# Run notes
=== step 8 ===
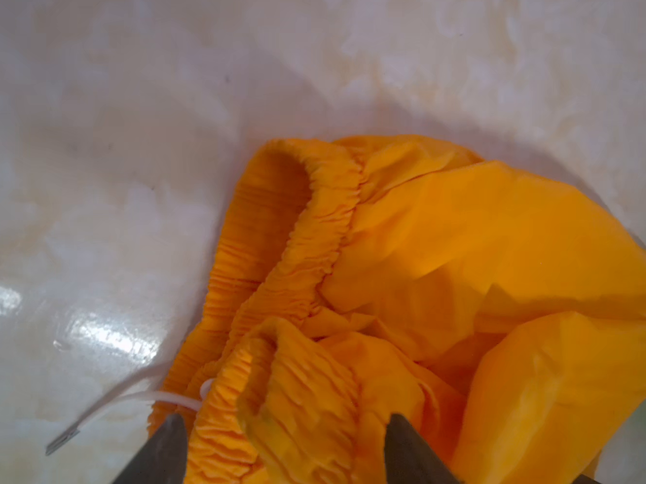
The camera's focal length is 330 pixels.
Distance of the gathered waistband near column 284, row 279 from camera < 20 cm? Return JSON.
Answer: {"result": true}
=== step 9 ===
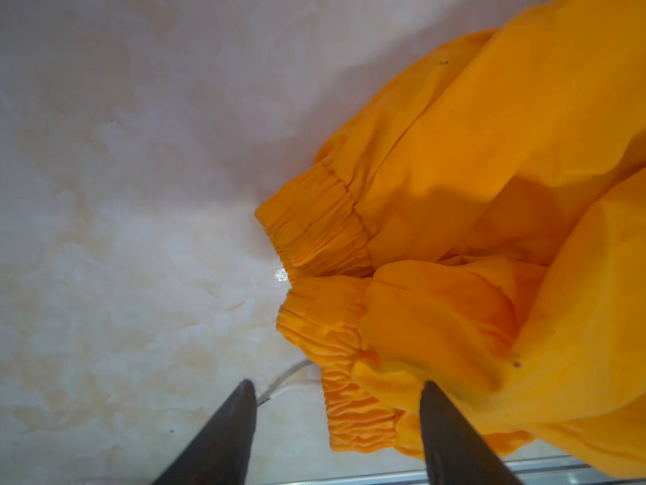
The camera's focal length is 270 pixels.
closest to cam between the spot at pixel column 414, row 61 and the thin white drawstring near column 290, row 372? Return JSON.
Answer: {"result": "spot at pixel column 414, row 61"}
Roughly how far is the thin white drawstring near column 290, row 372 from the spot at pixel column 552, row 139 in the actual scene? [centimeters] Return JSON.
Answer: {"result_cm": 20.2}
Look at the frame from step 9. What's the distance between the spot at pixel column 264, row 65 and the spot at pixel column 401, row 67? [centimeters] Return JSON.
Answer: {"result_cm": 6.7}
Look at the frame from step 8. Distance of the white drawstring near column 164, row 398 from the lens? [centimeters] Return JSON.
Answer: {"result_cm": 16.1}
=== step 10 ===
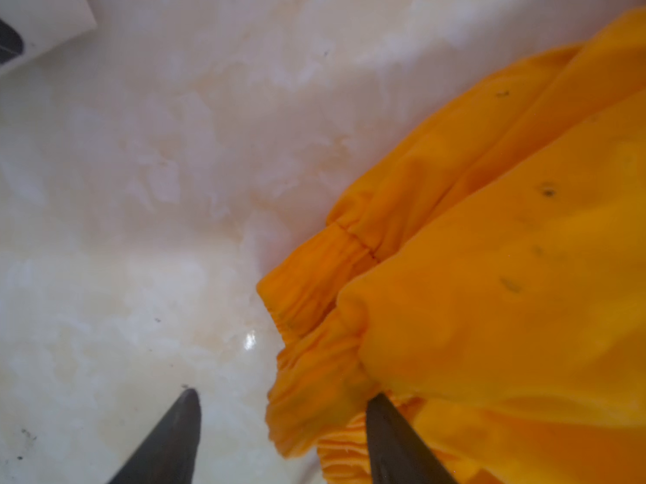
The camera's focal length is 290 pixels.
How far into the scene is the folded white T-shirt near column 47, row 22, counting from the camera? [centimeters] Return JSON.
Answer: {"result_cm": 9.1}
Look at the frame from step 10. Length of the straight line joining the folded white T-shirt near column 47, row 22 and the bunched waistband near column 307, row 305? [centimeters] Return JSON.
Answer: {"result_cm": 13.6}
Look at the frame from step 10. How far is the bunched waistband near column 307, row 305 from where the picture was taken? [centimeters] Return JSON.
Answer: {"result_cm": 11.4}
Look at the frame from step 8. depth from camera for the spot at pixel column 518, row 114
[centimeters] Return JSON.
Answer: {"result_cm": 22.7}
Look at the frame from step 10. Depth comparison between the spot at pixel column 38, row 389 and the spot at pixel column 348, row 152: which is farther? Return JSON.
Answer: {"result": "spot at pixel column 38, row 389"}
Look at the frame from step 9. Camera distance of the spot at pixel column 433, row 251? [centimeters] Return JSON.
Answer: {"result_cm": 13.6}
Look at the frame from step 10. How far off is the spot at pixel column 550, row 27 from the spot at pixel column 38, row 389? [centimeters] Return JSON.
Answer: {"result_cm": 28.5}
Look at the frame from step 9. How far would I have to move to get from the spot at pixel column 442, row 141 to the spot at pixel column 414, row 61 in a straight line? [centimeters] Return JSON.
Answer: {"result_cm": 4.3}
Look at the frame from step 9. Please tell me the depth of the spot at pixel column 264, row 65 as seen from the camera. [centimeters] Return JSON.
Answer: {"result_cm": 13.2}
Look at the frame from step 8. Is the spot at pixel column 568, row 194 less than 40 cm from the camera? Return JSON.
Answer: {"result": true}
